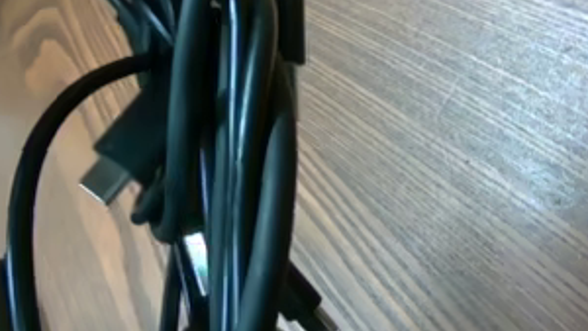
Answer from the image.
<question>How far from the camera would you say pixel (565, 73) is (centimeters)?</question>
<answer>Maybe 23.1 cm.</answer>
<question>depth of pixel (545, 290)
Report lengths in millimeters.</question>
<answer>Looks like 213 mm.</answer>
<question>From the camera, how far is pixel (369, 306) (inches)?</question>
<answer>Approximately 10.1 in.</answer>
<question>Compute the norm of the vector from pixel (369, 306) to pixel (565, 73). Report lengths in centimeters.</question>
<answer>roughly 11.3 cm</answer>
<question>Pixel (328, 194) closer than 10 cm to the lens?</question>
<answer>No</answer>
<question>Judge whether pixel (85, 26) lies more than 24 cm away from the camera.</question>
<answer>Yes</answer>
